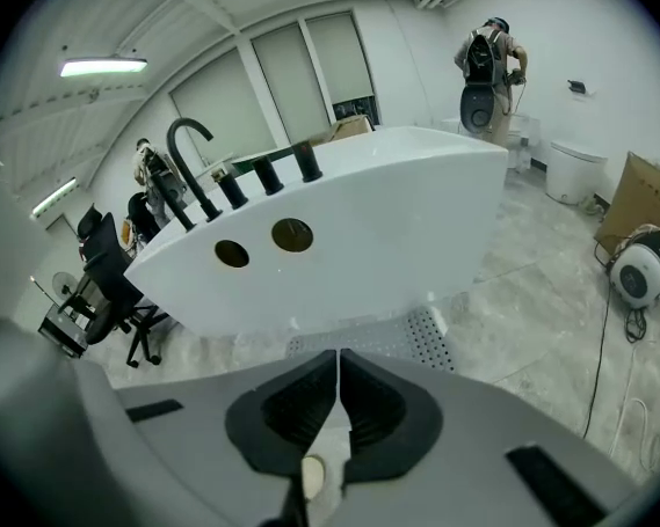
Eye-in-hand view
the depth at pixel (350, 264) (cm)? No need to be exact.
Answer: 51
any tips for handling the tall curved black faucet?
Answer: Close the jaws gently around the slim neck and don't yank it, since it's mounted on the tub rim.
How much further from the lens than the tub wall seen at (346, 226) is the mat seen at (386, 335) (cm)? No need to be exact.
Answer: 20
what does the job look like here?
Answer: Looks like people wearing packs are working around bathroom fixtures, maybe cleaning or collecting data, but the exact task isn't clear.
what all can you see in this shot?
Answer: A white tub with black fittings, a black office chair, two people, a toilet, a cardboard box, a perforated mat, cables and the gripper jaws.
